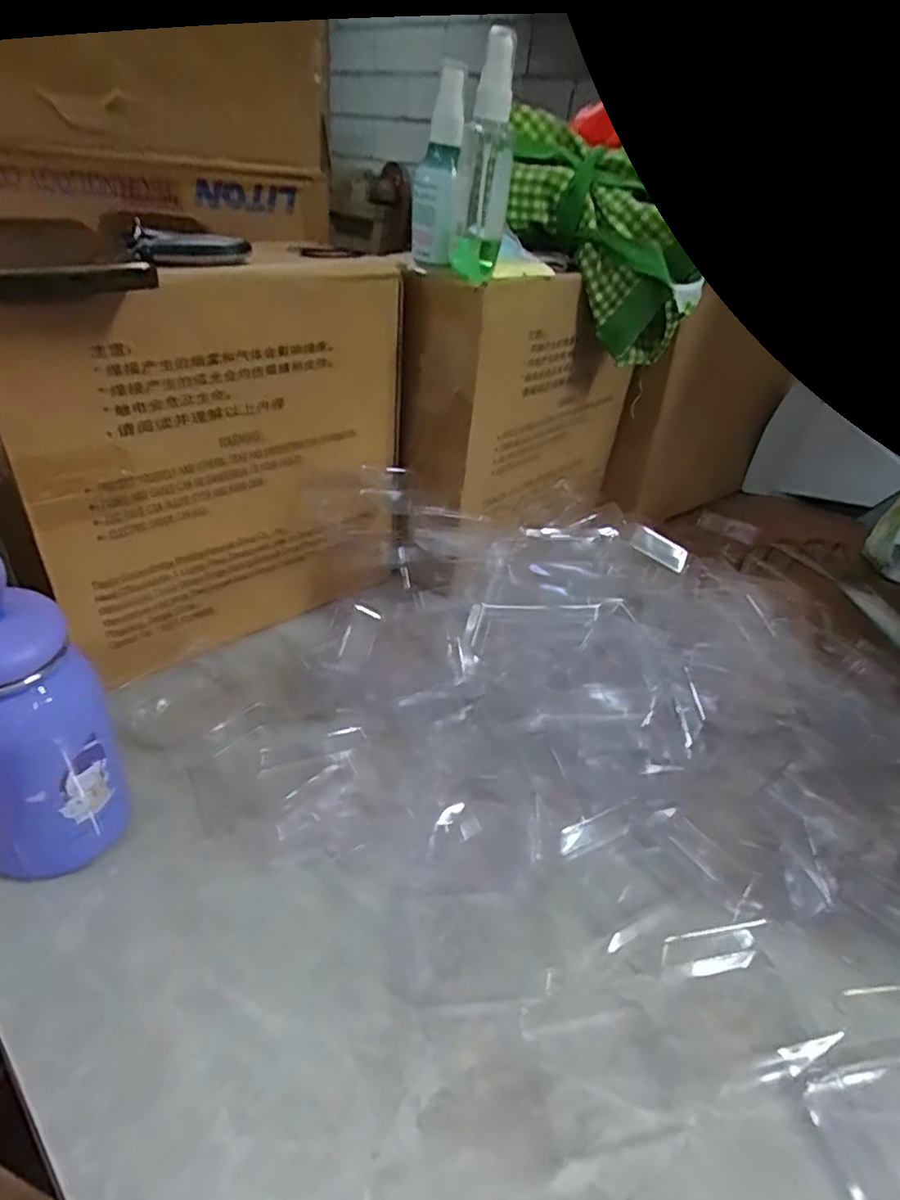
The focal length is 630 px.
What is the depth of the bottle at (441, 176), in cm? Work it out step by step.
Opposite edges: (448, 59), (425, 268)
True span ≈ 14.8 cm
Span in the image = √((448 − 425)² + (268 − 59)²) = 210 px
Depth = focal length × true span / span in the image = 630 × 14.8 / 210 = 44.4 cm
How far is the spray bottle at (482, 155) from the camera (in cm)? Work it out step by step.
Opposite edges: (498, 25), (474, 283)
True span ≈ 17.3 cm
Span in the image = √((498 − 474)² + (283 − 25)²) = 259 px
Depth = focal length × true span / span in the image = 630 × 17.3 / 259 = 42.1 cm
